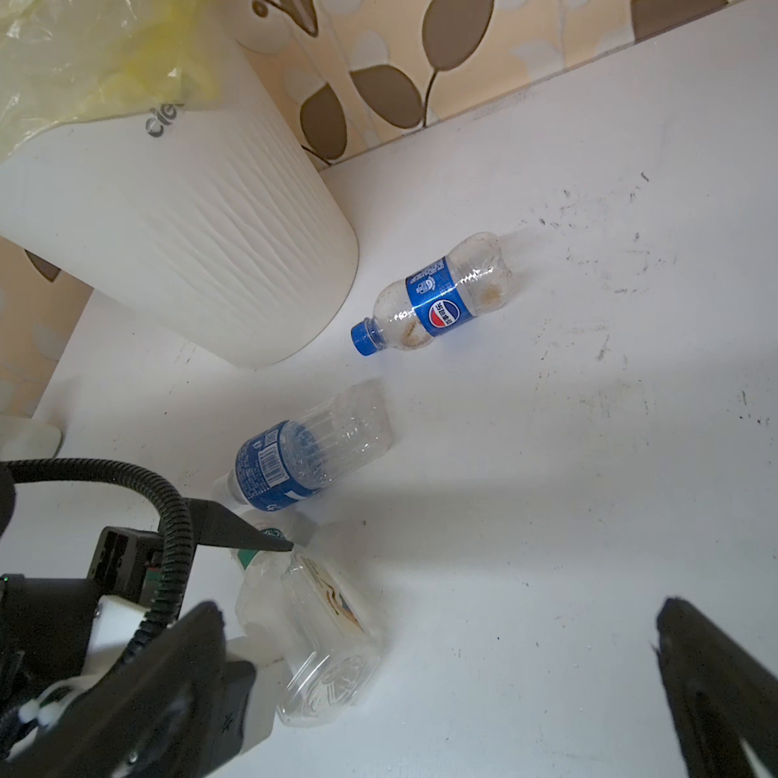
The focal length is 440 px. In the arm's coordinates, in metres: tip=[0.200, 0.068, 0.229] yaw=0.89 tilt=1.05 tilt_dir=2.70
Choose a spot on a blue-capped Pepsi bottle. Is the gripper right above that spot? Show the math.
Blue-capped Pepsi bottle: at (463, 284)
Where the gripper would land: (571, 645)
Gap right in the picture ≈ -0.043 m
Gap up in the picture ≈ 0.246 m
Picture right, in the arm's axes = (cos(yaw), sin(yaw)) = (cos(0.89), sin(0.89)) = (0.629, 0.777)
Picture up, in the arm's axes = (-sin(yaw), cos(yaw)) = (-0.777, 0.629)
Move = gap right * picture right + gap up * picture up = -0.043 * (0.629, 0.777) + 0.246 * (-0.777, 0.629) = (-0.218, 0.121) m
Target = tip + move = (0.200, 0.068) + (-0.218, 0.121) = (-0.018, 0.189) m
Length of the move = sqrt((-0.218)^2 + 0.121^2) = 0.249 m
Lined up (within 0.02 m)? 0.249 >= 0.02, so no
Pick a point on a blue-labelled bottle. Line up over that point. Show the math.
Blue-labelled bottle: at (316, 447)
Where the gripper would land: (571, 645)
Gap right in the picture ≈ -0.171 m
Gap up in the picture ≈ 0.130 m
Picture right, in the arm's axes = (cos(yaw), sin(yaw)) = (cos(0.89), sin(0.89)) = (0.629, 0.777)
Picture up, in the arm's axes = (-sin(yaw), cos(yaw)) = (-0.777, 0.629)
Move = gap right * picture right + gap up * picture up = -0.171 * (0.629, 0.777) + 0.130 * (-0.777, 0.629) = (-0.209, -0.051) m
Target = tip + move = (0.200, 0.068) + (-0.209, -0.051) = (-0.009, 0.017) m
Length of the move = sqrt((-0.209)^2 + (-0.051)^2) = 0.215 m
Lined up already (within 0.02 m)? 0.215 >= 0.02, so no
